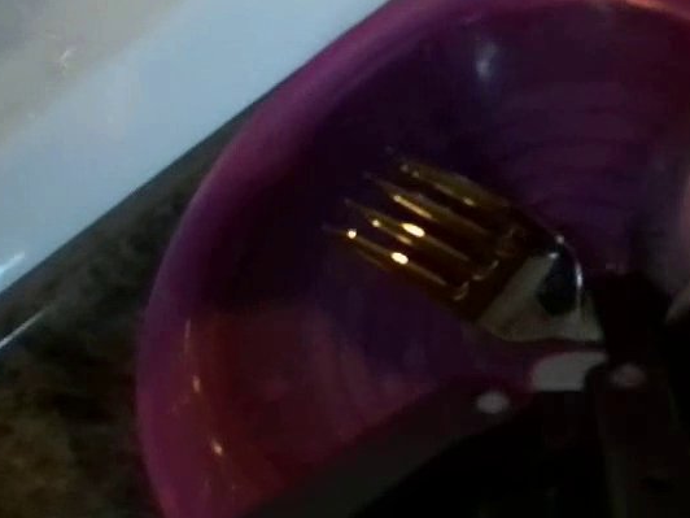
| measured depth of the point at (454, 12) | 0.184 metres. |
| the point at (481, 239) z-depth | 0.191 metres. |
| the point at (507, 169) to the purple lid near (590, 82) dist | 0.026 metres. |
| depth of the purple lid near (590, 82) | 0.199 metres. |
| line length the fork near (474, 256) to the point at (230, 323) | 0.056 metres. |
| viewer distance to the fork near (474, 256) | 0.191 metres. |
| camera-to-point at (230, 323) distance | 0.210 metres. |
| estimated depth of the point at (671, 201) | 0.152 metres. |
